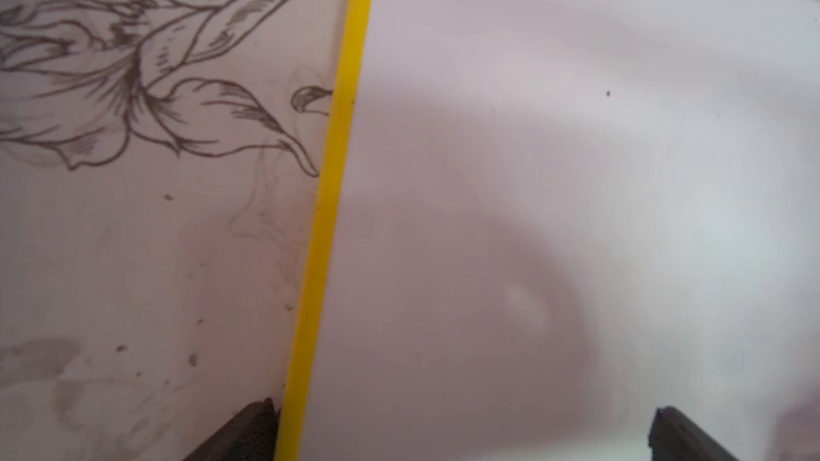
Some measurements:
- Describe the move, relative to the hand, that would put the fingertips at the whiteboard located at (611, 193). Give it in centimeters. Round it. Just the number. Count right and up and forward as positive.
= [5, 4, 5]
